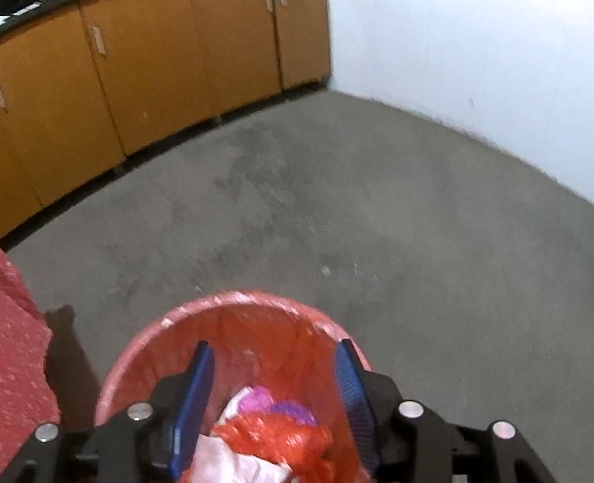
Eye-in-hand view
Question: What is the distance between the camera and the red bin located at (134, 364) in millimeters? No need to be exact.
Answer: Maybe 297 mm.

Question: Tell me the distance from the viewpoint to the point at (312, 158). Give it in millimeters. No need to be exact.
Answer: The point at (312, 158) sits about 1104 mm away.

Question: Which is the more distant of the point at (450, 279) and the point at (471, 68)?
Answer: The point at (471, 68).

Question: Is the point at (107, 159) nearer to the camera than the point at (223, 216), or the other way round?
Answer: The point at (223, 216), it seems.

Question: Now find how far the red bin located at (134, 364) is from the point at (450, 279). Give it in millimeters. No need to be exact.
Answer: It comes to 659 mm.

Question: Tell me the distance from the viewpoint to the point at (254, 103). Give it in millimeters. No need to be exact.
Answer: Its depth is about 1470 mm.

